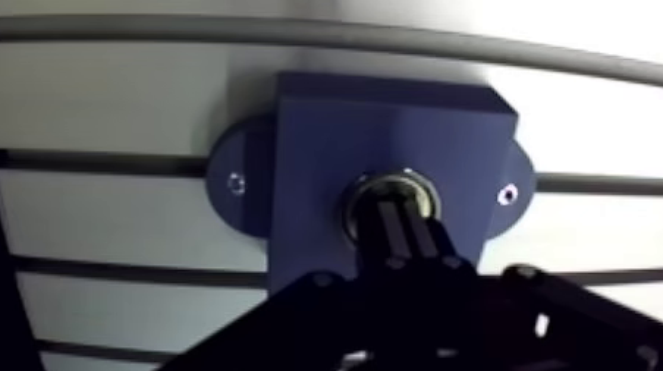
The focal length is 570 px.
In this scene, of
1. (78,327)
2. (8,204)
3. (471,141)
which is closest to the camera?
(471,141)

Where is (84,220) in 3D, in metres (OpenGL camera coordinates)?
(-0.095, -0.014, -0.203)

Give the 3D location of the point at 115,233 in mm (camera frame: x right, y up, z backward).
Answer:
(-83, -19, -207)

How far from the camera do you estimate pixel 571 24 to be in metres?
0.18

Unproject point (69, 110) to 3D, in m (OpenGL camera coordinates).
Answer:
(-0.091, 0.026, -0.180)

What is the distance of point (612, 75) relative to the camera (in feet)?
0.64

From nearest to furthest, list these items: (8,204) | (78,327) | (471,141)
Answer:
(471,141)
(8,204)
(78,327)

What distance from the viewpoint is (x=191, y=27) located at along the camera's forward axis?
177mm

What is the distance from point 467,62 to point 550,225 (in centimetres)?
8.3

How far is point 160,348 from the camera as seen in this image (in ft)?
0.78

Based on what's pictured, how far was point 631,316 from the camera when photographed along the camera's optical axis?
11.5 centimetres

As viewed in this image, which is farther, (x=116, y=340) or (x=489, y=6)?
(x=116, y=340)

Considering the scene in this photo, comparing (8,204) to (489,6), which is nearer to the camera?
(489,6)

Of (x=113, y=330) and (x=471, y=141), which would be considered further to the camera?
(x=113, y=330)

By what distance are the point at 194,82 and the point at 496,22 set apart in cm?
10.3

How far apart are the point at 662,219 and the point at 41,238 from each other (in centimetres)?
27.2

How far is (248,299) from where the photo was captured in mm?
229

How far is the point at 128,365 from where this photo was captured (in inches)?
9.61

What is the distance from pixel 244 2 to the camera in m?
0.17

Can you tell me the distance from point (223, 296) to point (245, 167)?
67mm

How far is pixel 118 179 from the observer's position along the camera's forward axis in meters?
0.20

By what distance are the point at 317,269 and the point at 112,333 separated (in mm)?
109

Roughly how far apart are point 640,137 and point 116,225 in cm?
21.3
